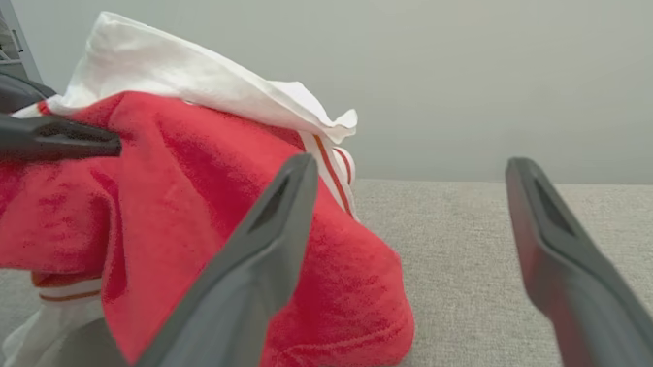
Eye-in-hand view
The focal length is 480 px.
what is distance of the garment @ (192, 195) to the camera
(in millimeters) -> 184 mm
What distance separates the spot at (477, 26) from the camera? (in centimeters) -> 47.1 cm
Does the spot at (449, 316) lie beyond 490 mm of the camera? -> nope
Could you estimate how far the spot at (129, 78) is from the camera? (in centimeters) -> 18.9 cm
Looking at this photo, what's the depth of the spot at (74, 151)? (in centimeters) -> 17.4 cm
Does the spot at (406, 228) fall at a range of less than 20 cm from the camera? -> nope
